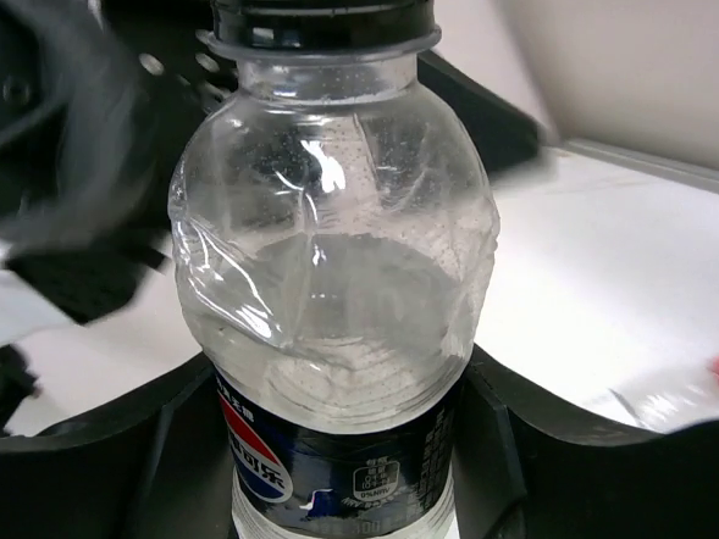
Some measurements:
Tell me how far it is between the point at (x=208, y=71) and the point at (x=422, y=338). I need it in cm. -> around 13cm
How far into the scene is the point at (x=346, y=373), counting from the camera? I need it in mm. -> around 83mm
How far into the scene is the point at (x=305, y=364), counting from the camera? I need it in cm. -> around 8cm
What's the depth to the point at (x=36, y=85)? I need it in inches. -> around 5in
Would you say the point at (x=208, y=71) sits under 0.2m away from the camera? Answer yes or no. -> yes
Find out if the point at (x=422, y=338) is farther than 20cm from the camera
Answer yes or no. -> no
